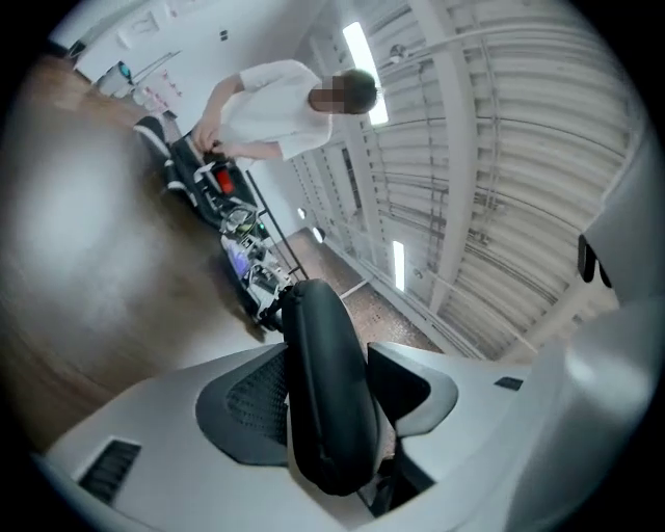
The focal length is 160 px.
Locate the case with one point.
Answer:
(322, 343)

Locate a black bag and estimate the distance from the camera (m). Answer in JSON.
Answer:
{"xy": [213, 192], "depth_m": 0.398}

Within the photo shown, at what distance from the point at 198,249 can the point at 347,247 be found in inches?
205.10

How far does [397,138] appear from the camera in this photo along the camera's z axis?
184.8 centimetres

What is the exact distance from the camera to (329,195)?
4575 mm

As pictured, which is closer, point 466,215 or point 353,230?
point 466,215

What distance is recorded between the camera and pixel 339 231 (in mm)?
5217

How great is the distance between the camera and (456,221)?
4.831ft

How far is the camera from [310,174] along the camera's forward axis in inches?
204.55

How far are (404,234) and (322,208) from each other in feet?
12.08

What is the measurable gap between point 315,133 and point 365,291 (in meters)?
4.15

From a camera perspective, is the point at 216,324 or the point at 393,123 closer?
the point at 216,324

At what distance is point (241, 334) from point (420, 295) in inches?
160.16

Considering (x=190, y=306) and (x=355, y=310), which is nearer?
(x=190, y=306)

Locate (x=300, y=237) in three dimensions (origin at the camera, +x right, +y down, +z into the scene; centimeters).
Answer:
(-116.9, -103.6, 682.1)

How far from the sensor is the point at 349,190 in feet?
10.70

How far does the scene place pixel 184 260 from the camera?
0.875ft

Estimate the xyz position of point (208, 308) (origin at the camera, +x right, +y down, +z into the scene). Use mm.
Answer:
(-245, 98, 271)

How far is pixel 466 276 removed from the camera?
2.06 metres
